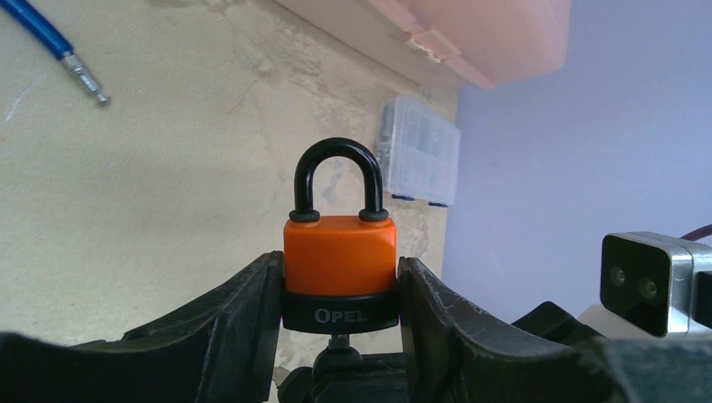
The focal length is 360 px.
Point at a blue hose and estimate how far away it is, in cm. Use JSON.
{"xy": [65, 49], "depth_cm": 22.1}
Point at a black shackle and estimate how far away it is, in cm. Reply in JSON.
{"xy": [337, 146], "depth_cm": 12.3}
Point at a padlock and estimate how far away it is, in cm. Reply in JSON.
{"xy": [339, 295], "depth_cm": 12.6}
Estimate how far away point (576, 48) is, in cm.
66.3
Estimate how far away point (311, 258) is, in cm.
12.5
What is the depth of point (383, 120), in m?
0.504
